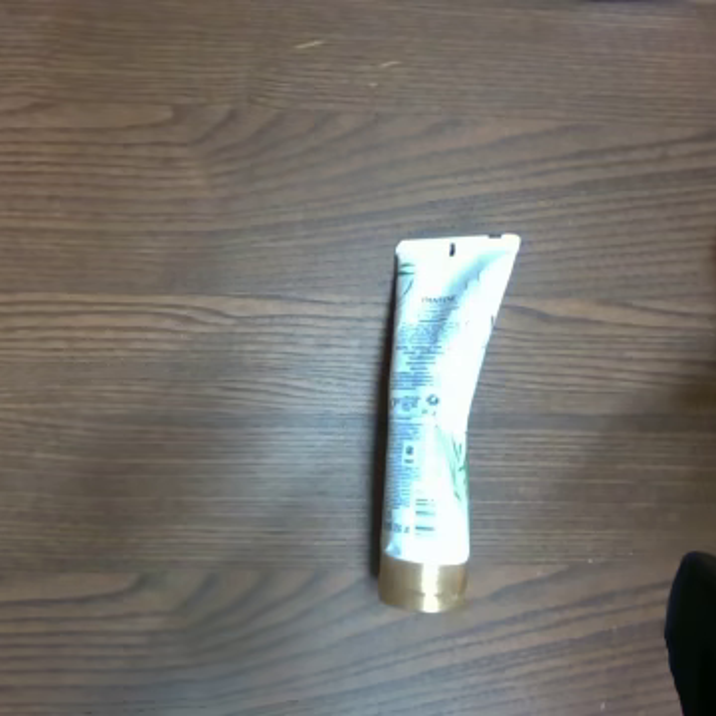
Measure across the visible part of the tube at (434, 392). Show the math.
Physical size ≈ 21.0 cm
Edge pixels: (401, 608), (459, 237)
Size in the image = sqrt((459 - 401)^2 + (608 - 237)^2) = 376 px
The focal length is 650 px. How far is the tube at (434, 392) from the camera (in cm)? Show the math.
Depth = focal length * physical size / size in the image = 650 * 21.0 / 376 = 36.3 cm
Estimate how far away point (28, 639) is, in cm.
36.1
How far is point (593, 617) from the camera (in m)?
0.388
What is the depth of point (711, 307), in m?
0.419
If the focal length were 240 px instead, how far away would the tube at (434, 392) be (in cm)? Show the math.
Depth = focal length * physical size / size in the image = 240 * 21.0 / 376 = 13.4 cm
